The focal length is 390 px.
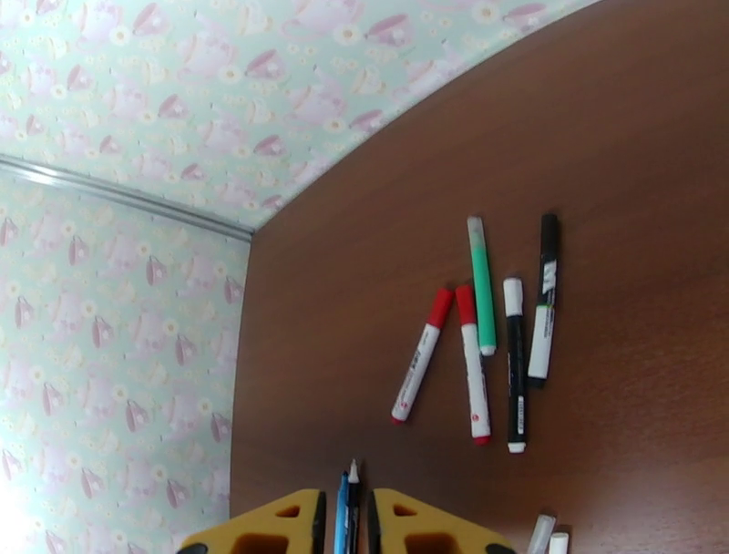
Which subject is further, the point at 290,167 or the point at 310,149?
the point at 290,167

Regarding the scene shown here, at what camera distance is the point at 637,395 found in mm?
211

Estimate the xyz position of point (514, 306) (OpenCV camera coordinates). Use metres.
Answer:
(0.134, 0.000, 0.303)

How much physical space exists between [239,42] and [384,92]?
233mm

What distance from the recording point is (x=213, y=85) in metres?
0.492

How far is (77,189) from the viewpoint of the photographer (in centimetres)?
66.0

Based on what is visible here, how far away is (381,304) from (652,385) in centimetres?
31.9

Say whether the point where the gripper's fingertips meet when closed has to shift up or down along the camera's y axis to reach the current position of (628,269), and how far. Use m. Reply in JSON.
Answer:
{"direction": "up", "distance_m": 0.077}

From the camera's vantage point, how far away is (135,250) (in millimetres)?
746

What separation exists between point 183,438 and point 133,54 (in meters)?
0.739

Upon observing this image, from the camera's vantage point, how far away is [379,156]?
1.758 feet

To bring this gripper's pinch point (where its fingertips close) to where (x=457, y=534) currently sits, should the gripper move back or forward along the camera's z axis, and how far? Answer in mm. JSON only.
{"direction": "back", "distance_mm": 24}

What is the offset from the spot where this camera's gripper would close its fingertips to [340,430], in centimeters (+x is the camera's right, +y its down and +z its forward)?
(-2.0, 10.7, 37.9)

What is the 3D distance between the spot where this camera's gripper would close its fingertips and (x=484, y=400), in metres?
0.244

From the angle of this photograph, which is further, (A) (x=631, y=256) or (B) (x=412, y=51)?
(B) (x=412, y=51)

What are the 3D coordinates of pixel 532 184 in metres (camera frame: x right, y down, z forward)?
(0.168, -0.115, 0.321)

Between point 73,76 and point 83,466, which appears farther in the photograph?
point 83,466

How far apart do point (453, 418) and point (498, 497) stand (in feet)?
0.292

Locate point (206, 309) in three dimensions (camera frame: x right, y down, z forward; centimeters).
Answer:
(-33.6, 0.7, 82.9)

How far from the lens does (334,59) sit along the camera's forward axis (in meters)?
0.459

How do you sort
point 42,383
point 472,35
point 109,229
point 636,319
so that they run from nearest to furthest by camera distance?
point 636,319, point 472,35, point 42,383, point 109,229

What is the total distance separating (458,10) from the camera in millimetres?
359

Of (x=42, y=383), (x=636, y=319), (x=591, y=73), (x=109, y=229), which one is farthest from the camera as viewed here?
(x=109, y=229)

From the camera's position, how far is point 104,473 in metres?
0.593

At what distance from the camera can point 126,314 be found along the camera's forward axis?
2.323ft

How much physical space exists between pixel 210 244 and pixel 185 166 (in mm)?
230

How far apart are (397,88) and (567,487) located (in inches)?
21.66
